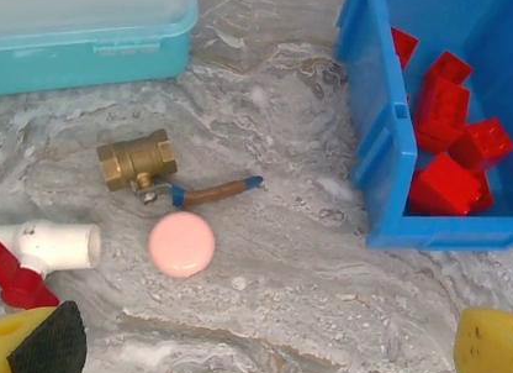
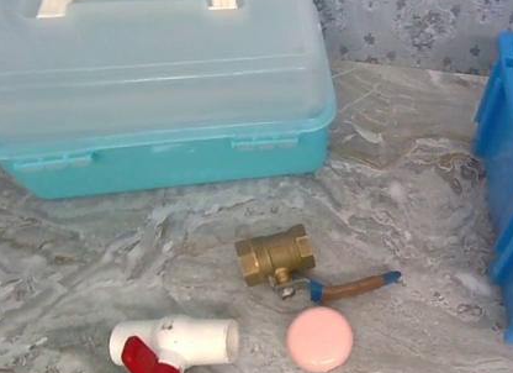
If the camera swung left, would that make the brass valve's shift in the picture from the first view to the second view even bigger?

yes

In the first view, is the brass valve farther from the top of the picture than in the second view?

no

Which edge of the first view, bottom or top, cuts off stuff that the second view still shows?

top

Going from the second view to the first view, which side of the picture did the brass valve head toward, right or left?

left

